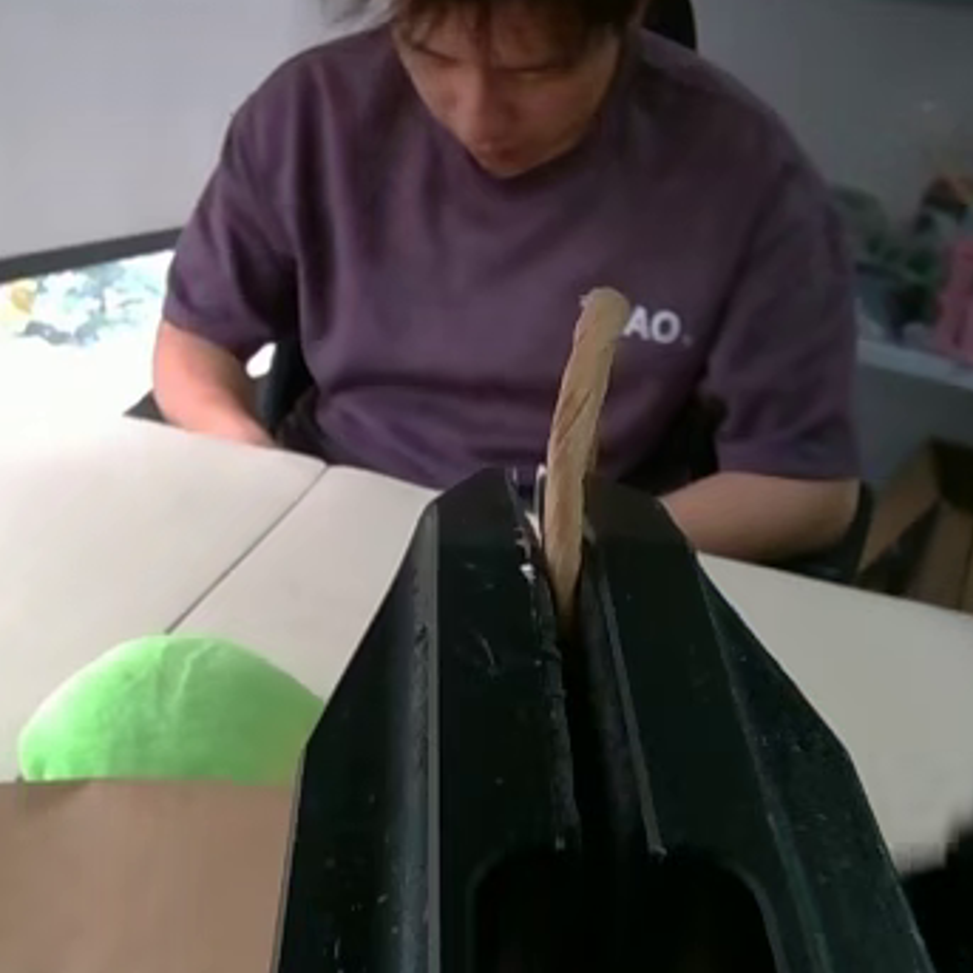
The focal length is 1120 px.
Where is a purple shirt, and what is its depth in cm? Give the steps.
Position in the image: (347, 228)
Endpoints: (173, 262), (842, 249)
Apparent size = sqrt((842 - 173)^2 + (262 - 249)^2) = 669 px
Real size: about 54.4 cm
Distance = focal length * real size / apparent size = 1120 * 54.4 / 669 = 91.1 cm
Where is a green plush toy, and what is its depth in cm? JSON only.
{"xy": [165, 704], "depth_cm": 33.5}
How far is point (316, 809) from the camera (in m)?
0.061
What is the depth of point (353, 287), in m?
0.881
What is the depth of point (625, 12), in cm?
67.0
